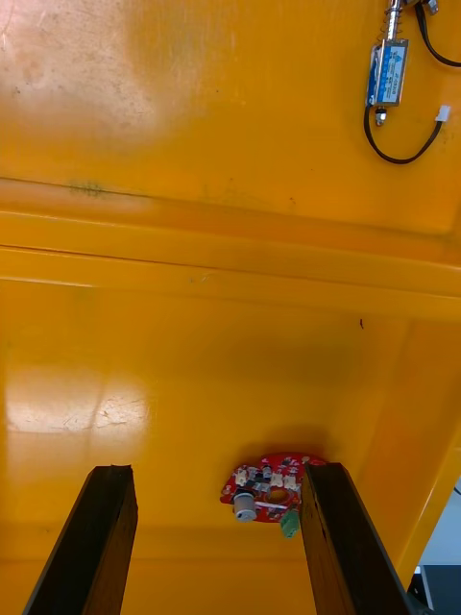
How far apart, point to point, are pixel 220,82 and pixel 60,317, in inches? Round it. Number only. 7
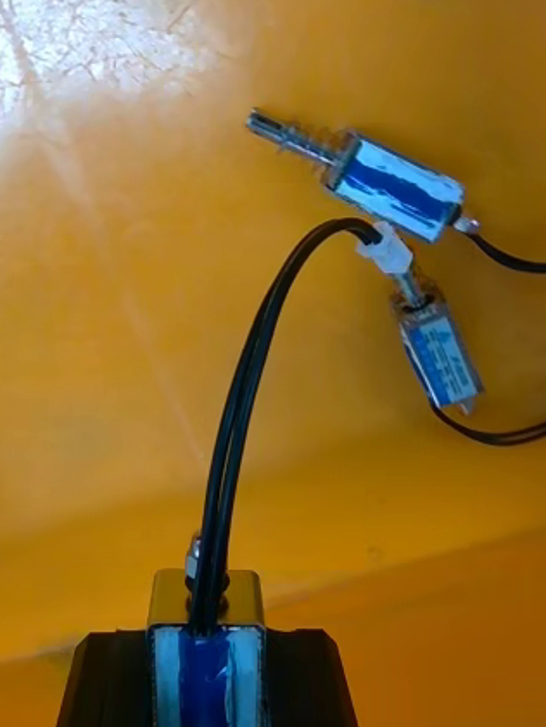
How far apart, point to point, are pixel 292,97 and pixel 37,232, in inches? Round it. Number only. 3
